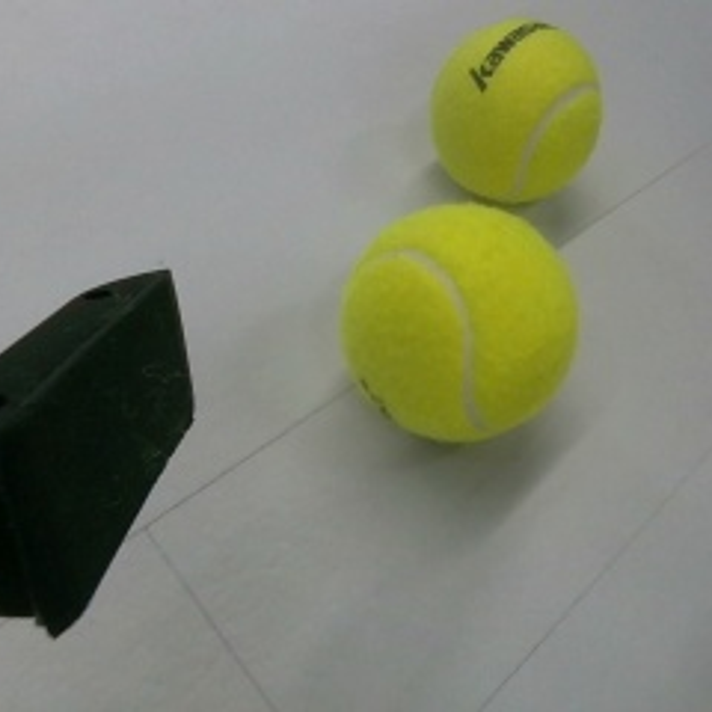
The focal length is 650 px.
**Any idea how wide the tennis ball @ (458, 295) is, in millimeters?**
Approx. 61 mm

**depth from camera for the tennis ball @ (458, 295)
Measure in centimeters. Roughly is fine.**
Approx. 15 cm

